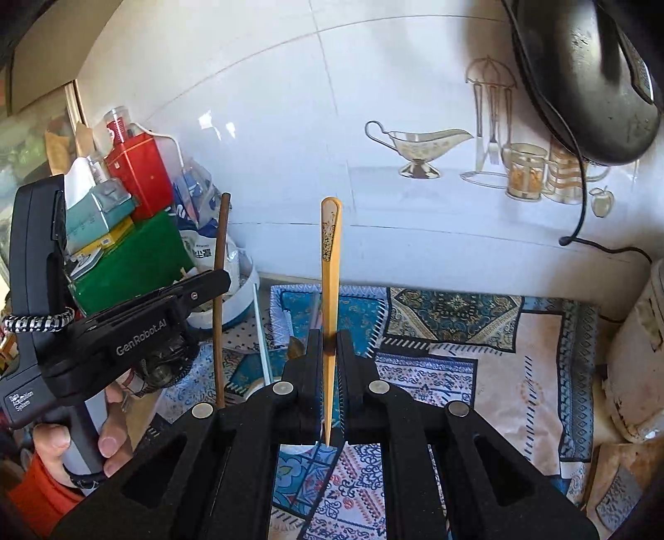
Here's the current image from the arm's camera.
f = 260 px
### please estimate depth for the point at [458, 469]
Use cm.
4.3

### What's the spatial distance between the point at [282, 83] and the point at [182, 350] in cm?
47.5

### Give the depth of the point at [392, 273] relative to the camera. Use cm.
41.7

